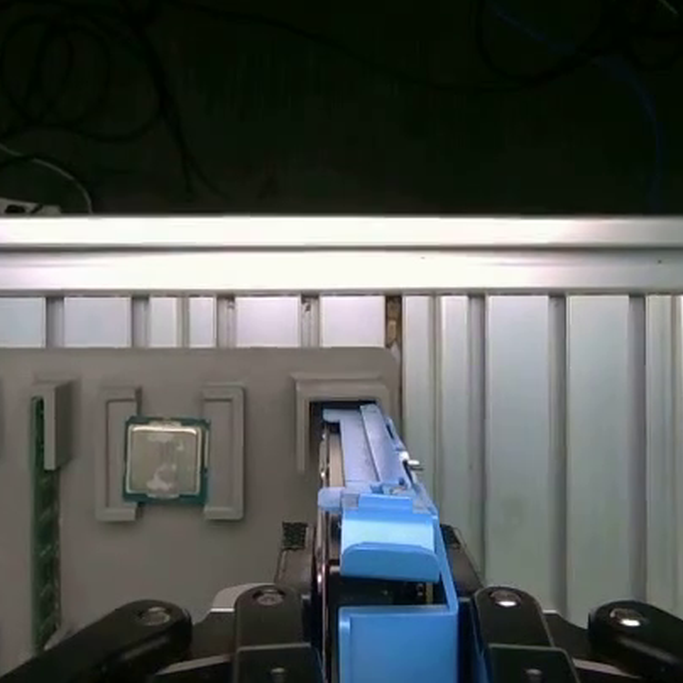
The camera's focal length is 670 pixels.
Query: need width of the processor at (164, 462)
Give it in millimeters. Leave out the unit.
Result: 36
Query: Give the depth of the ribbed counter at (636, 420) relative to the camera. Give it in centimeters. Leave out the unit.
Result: 32.6
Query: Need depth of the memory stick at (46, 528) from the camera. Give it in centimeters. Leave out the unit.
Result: 28.9
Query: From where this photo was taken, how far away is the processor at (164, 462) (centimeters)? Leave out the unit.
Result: 29.4
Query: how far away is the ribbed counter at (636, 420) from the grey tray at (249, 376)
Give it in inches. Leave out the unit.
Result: 7.5
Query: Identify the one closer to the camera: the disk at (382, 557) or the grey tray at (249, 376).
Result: disk
